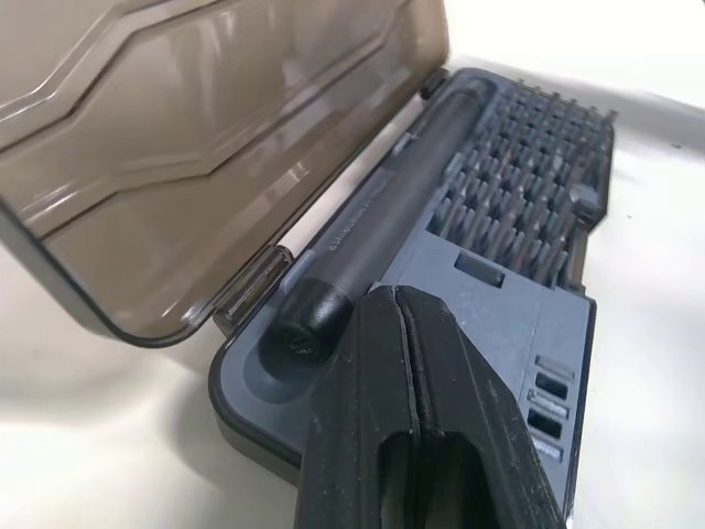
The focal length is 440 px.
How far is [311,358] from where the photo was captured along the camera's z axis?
0.105 metres

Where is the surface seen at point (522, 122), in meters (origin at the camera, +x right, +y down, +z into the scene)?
(0.075, -0.063, 0.187)

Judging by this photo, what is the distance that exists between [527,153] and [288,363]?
13.0cm

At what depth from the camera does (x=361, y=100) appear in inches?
7.77

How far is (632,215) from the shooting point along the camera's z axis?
185 millimetres

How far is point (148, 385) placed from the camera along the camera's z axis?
5.00 inches

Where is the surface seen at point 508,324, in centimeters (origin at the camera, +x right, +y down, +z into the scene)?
(4.4, 1.6, 12.2)

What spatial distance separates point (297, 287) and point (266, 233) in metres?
0.041

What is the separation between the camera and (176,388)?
5.03 inches

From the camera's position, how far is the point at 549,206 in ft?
0.522

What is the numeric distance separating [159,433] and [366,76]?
16.7 centimetres

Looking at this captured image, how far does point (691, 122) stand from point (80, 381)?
13.35 inches

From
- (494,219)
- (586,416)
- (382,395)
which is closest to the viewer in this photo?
(382,395)

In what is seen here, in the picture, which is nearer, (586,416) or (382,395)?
(382,395)

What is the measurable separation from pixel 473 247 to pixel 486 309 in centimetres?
2.6

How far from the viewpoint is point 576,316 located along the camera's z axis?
13.0 centimetres

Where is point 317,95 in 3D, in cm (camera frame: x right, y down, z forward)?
(-1.4, -7.0, 17.5)

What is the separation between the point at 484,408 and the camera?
60mm

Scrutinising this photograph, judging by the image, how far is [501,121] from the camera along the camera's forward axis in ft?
0.611

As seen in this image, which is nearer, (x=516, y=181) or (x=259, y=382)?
(x=259, y=382)

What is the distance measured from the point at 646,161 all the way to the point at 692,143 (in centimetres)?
5.1

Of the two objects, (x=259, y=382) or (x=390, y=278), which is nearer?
(x=259, y=382)

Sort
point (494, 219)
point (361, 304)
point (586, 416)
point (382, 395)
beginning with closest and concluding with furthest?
point (382, 395), point (361, 304), point (586, 416), point (494, 219)
